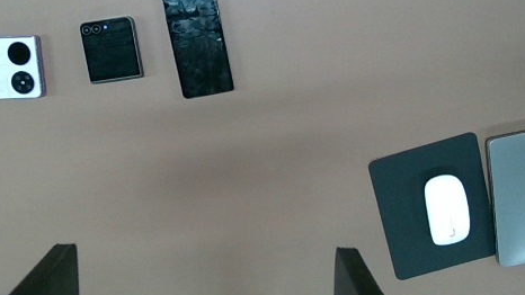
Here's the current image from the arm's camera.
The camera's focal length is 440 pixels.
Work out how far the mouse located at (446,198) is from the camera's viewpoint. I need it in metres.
~0.628 m
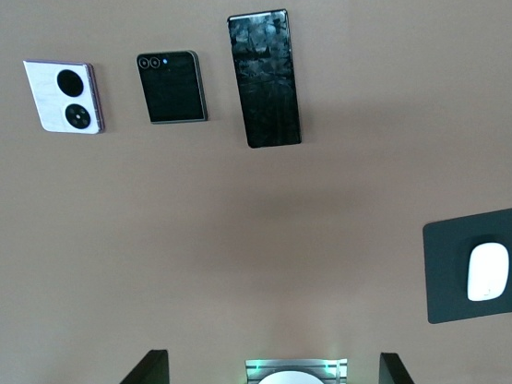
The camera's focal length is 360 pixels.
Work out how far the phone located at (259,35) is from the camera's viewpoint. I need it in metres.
~0.419 m
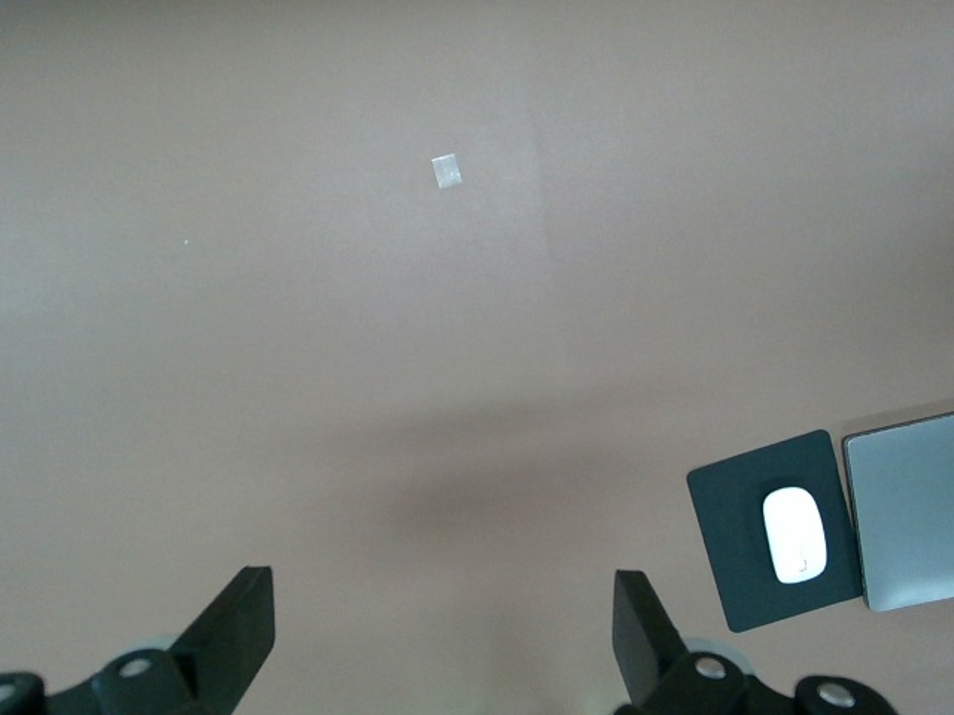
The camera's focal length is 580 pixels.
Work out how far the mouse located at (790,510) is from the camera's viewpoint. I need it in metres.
~0.620 m
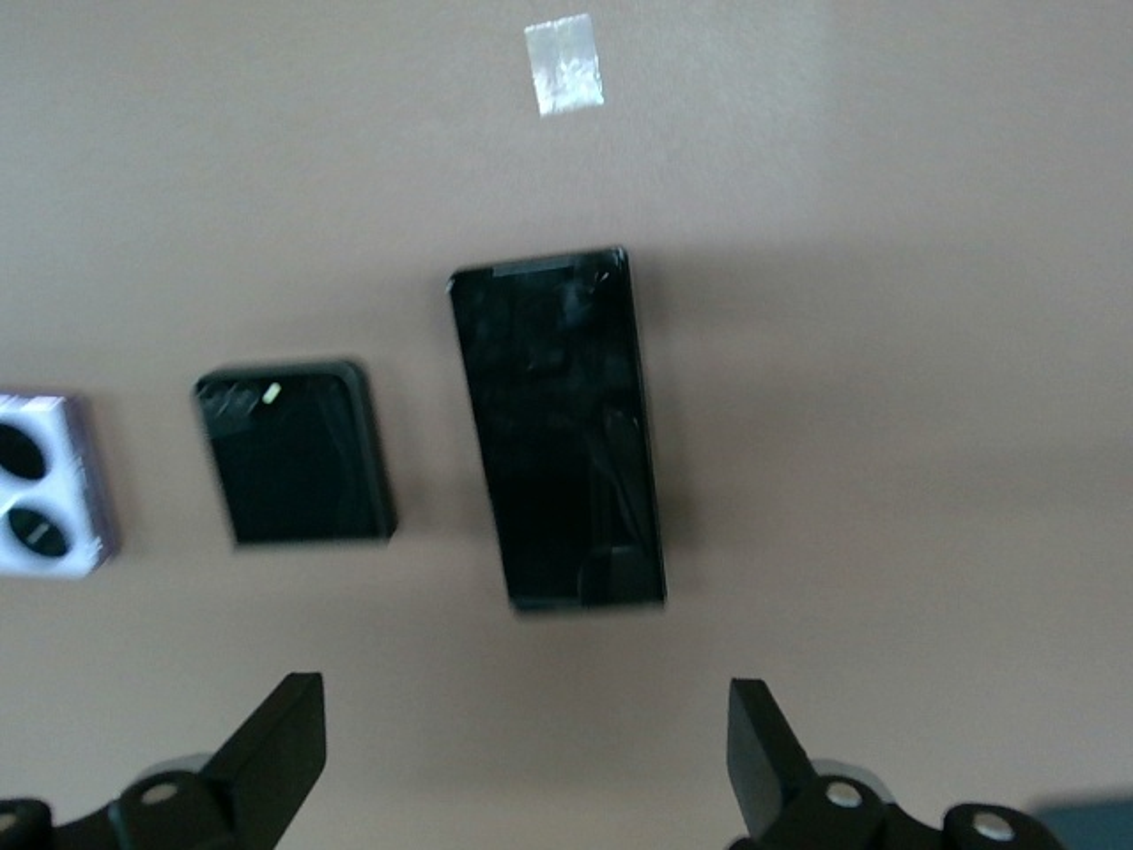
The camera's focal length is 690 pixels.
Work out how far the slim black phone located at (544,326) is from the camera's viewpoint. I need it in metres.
~0.267 m
